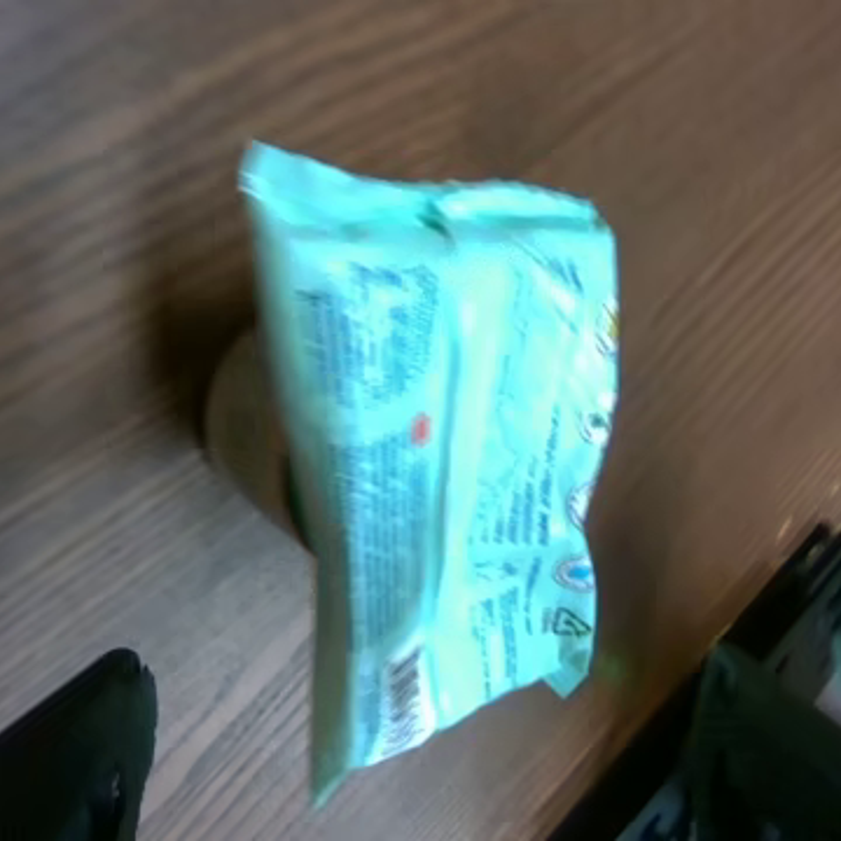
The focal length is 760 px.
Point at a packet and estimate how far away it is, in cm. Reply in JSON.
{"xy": [440, 314], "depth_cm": 13.0}
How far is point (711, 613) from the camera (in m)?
0.410
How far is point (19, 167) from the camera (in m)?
0.187
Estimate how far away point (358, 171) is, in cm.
23.7
